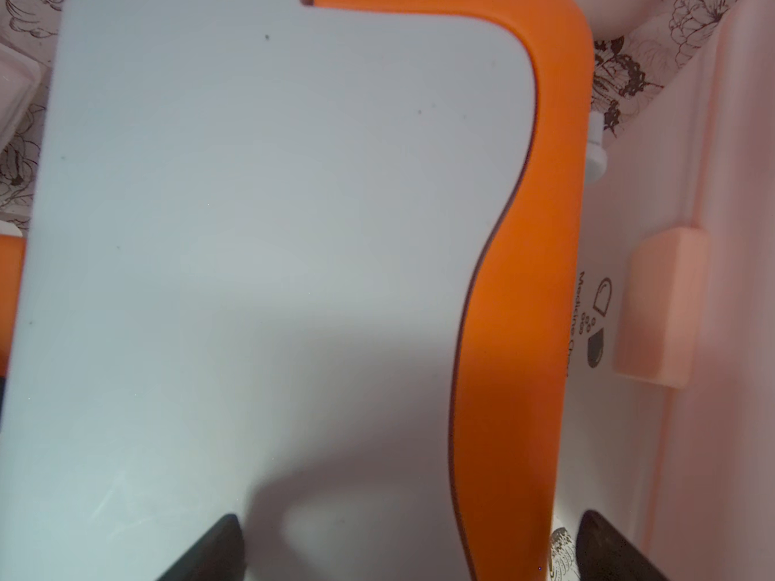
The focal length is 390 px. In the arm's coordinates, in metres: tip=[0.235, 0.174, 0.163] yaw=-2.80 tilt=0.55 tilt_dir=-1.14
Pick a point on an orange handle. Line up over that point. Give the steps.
Orange handle: pixel (518, 278)
Where the gripper would land: (410, 537)
Error right in the image: about 0.026 m
Error up in the image: about 0.060 m
Image right, in the arm's axes = (cos(yaw), sin(yaw)) = (cos(-2.80), sin(-2.80)) = (-0.942, -0.335)
Image up, in the arm's axes = (-sin(yaw), cos(yaw)) = (0.335, -0.942)
Move = error right * image right + error up * image up = 0.026 * (-0.942, -0.335) + 0.060 * (0.335, -0.942) = (-0.004, -0.065) m
Goal = tip + move = (0.235, 0.174) + (-0.004, -0.065) = (0.231, 0.109) m
Distance to move = sqrt((-0.004)^2 + (-0.065)^2) = 0.065 m
Already lined up (within 0.02 m)? 0.065 >= 0.02, so no
